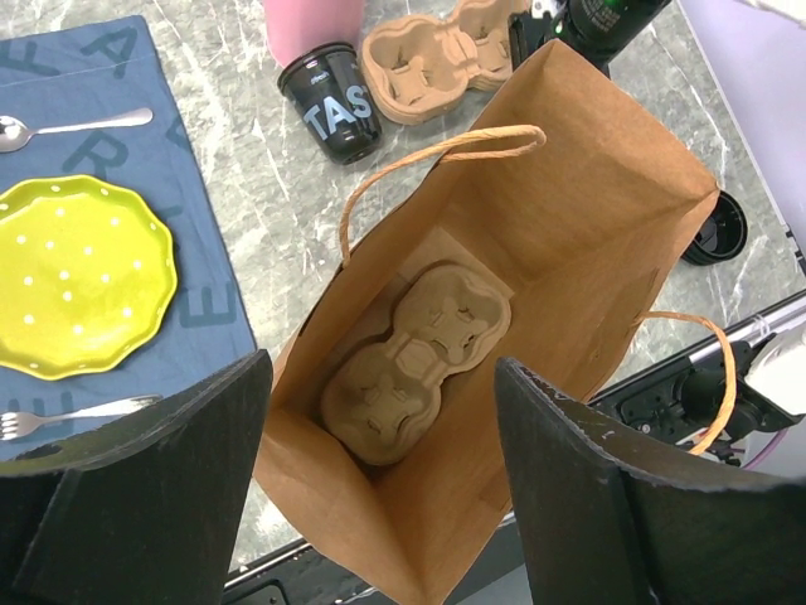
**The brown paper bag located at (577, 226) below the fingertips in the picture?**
no

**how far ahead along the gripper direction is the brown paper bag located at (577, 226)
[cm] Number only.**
20.5

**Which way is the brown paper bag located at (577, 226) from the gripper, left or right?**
right

